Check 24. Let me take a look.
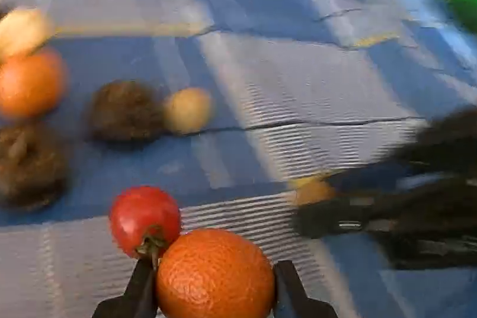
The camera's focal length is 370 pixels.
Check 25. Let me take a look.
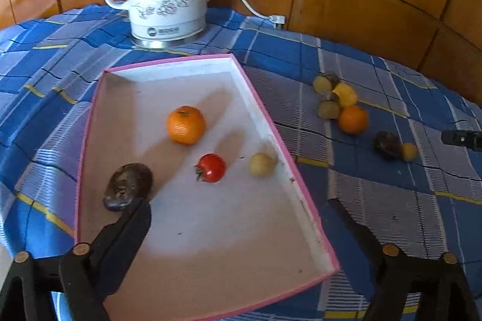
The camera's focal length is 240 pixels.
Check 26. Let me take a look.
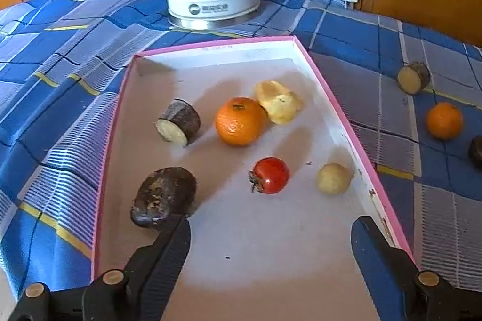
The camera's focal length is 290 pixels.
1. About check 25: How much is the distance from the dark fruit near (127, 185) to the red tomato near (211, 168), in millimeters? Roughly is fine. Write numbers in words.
seventy-three millimetres
